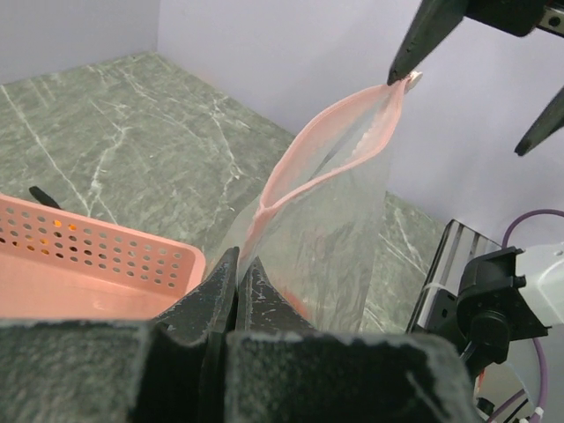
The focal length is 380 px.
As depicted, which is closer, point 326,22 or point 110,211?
point 110,211

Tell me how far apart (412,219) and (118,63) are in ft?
2.079

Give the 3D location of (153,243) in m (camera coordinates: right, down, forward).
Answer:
(-0.124, 0.031, 0.362)

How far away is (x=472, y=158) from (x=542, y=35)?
0.188 meters

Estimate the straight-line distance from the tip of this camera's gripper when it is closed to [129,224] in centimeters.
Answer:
36.4

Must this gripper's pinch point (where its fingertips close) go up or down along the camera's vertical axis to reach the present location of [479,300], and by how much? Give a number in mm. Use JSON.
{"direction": "down", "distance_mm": 67}

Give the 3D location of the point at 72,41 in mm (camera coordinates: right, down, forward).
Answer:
(-374, -303, 654)

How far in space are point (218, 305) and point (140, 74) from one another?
75.7 centimetres

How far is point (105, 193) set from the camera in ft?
1.610

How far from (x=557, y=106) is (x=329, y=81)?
0.537 metres

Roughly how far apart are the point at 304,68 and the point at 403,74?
19.91 inches

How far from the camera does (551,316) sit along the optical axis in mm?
348

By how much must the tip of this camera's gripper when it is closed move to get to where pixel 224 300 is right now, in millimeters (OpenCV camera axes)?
(1, 3, -56)

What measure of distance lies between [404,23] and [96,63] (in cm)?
56.1

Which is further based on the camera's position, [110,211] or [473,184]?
[473,184]

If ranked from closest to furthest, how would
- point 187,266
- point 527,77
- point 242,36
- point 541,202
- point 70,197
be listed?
point 187,266 → point 70,197 → point 527,77 → point 541,202 → point 242,36

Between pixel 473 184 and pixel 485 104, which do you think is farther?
pixel 473 184

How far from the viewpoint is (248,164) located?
0.631m

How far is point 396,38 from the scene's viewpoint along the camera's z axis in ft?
1.953

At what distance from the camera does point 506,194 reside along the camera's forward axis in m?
0.634

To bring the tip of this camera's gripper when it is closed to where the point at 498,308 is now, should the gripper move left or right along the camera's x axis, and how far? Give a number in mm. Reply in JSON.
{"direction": "right", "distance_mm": 218}

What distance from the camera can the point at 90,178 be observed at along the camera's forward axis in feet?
1.644

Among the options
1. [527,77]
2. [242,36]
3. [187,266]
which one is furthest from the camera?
[242,36]

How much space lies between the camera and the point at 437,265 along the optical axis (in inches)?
23.29

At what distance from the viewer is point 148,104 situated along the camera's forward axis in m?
0.670

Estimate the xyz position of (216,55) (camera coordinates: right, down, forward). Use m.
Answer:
(-0.134, -0.316, 0.767)

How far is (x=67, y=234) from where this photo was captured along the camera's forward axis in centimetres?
36.0
